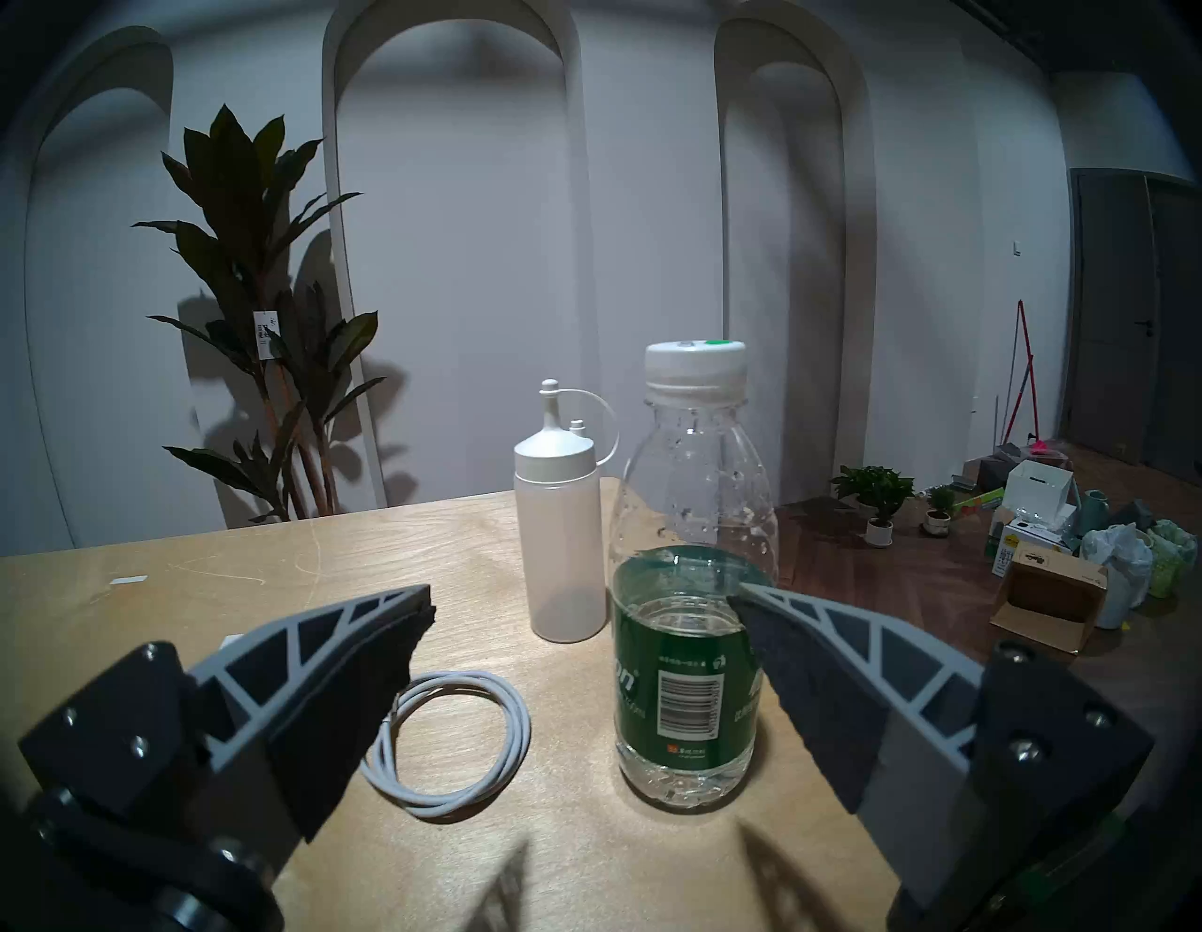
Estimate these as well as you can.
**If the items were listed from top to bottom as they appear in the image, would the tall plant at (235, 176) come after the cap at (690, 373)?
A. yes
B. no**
B. no

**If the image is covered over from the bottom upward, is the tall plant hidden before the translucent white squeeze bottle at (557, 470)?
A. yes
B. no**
B. no

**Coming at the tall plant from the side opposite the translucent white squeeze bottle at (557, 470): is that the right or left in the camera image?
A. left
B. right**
A. left

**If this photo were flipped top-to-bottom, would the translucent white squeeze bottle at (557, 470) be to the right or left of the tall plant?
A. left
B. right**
B. right

